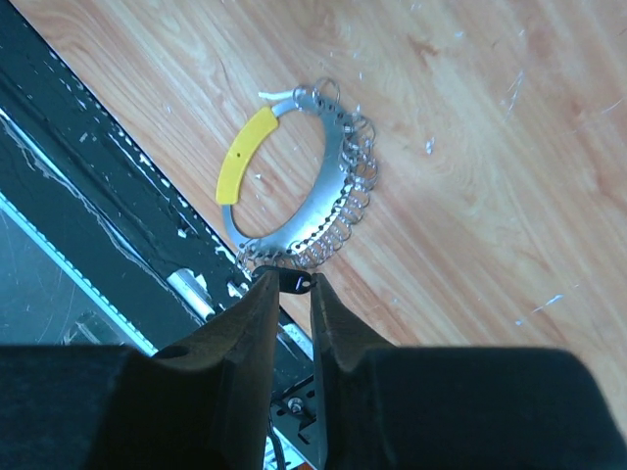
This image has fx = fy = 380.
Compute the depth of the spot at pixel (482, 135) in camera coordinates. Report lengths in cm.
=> Depth: 26.8 centimetres.
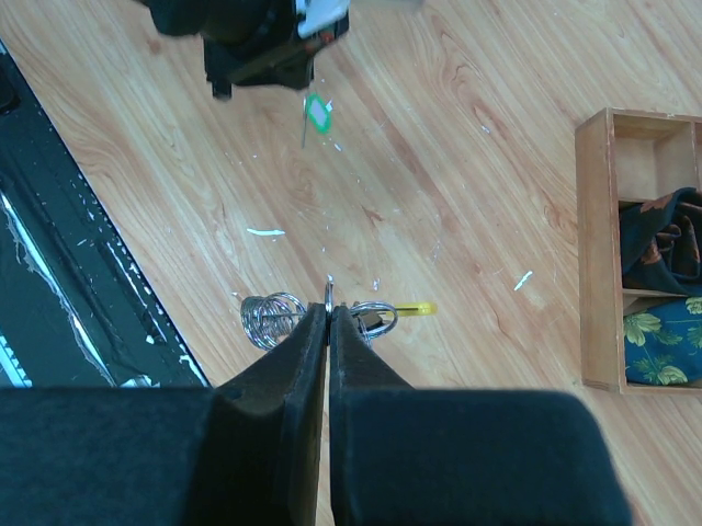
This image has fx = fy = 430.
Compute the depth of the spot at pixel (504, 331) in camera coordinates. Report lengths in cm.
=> Depth: 40.3 centimetres.
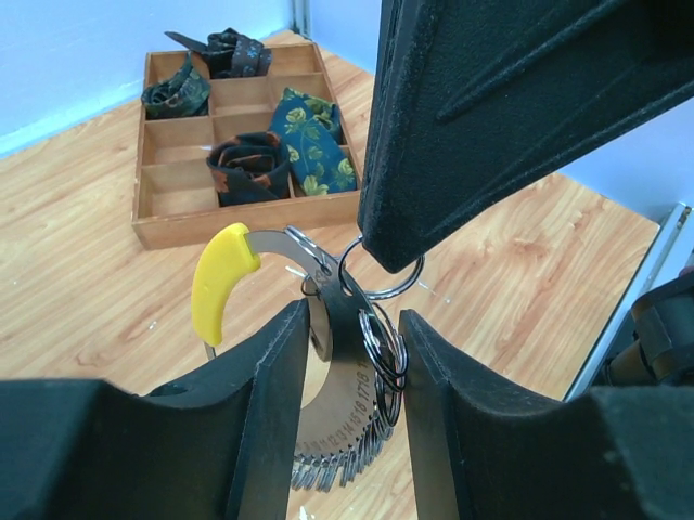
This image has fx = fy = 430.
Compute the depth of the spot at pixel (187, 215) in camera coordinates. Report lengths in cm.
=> Depth: 45.5 centimetres.
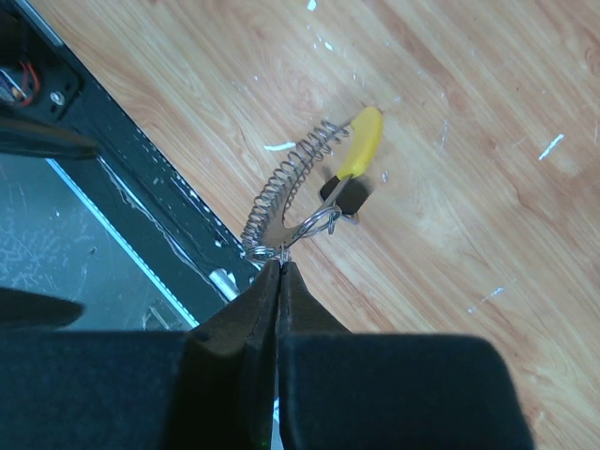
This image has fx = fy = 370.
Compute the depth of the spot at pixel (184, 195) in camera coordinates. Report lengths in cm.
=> Depth: 42.6 centimetres.
